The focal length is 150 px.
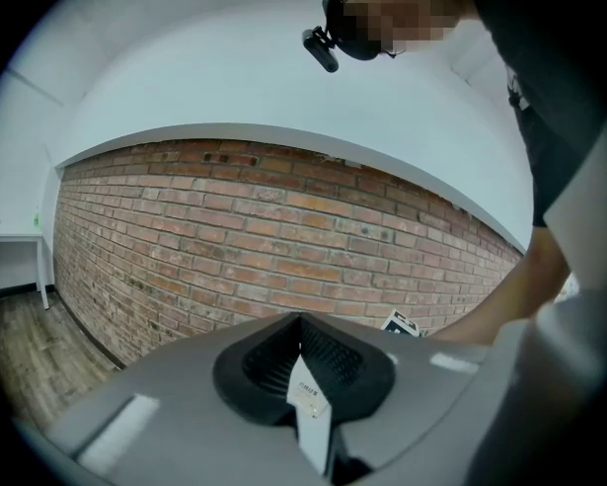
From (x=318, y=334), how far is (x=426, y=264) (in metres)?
0.692

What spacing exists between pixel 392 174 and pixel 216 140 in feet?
2.226

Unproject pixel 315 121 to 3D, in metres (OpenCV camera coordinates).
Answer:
(0.035, -0.346, 0.351)

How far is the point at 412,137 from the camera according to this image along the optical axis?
1.239 feet

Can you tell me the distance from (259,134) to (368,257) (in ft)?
1.804

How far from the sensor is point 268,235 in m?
0.486

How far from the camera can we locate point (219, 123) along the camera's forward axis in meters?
0.335

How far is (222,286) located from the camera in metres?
0.475

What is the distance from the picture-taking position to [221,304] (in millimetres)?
475

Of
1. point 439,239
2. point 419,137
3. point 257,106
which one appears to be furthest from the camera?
point 439,239

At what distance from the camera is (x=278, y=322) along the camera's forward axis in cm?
8.6

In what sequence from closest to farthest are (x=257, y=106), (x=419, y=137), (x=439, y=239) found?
(x=257, y=106) < (x=419, y=137) < (x=439, y=239)

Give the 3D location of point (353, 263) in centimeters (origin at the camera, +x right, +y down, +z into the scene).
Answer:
(17.7, 7.1, 50.7)

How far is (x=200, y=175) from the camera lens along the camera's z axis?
18.21 inches

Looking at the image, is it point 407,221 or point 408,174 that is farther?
point 407,221

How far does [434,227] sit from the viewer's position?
1.758ft

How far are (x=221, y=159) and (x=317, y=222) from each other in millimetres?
426

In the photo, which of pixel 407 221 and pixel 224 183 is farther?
pixel 407 221

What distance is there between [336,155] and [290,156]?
16.0 cm

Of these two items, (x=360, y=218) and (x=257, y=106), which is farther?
(x=360, y=218)

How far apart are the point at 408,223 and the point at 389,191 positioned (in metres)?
0.151

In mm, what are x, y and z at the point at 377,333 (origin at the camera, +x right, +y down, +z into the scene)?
(38, 47, 66)

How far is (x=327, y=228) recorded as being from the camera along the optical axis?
0.499m
